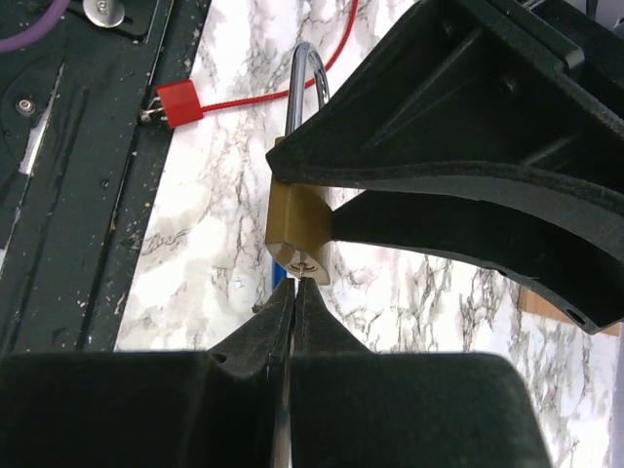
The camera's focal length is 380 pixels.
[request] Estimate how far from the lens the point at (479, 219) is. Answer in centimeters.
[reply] Looks like 15.9 cm.
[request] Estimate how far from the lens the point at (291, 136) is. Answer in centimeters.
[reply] Looks like 13.6 cm.
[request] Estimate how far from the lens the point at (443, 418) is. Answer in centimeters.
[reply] Looks like 3.0 cm.
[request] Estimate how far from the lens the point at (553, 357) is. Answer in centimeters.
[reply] Looks like 53.2 cm.
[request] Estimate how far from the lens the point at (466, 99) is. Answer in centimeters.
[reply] Looks like 11.1 cm.
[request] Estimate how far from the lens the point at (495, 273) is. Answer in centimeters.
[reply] Looks like 49.2 cm.
